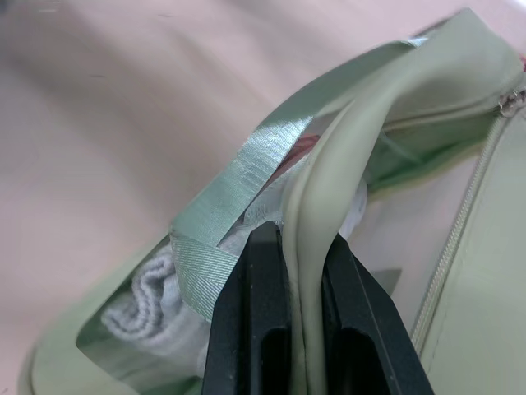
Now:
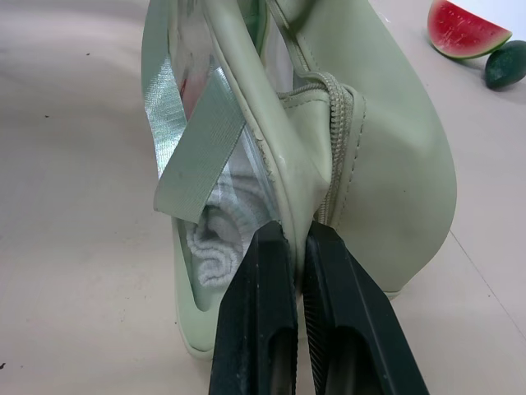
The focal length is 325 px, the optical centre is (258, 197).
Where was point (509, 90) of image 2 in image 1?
out of view
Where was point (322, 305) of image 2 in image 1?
on the gripper
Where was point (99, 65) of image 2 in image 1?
[173, 34]
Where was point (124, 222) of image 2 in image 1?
[130, 218]
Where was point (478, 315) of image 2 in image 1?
out of view
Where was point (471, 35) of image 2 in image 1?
out of view
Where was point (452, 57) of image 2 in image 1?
out of view
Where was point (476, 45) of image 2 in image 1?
out of view
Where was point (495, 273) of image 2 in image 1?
out of view
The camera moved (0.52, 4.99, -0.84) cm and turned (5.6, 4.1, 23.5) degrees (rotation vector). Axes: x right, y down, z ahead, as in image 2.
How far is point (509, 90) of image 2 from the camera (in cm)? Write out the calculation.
Same point in image 1: out of view, so can't triangulate
Depth by eye ≈ 43.6 cm
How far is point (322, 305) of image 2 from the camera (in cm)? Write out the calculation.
Same point in image 1: it moves with the camera, so can't triangulate
Depth by eye ≈ 6.4 cm
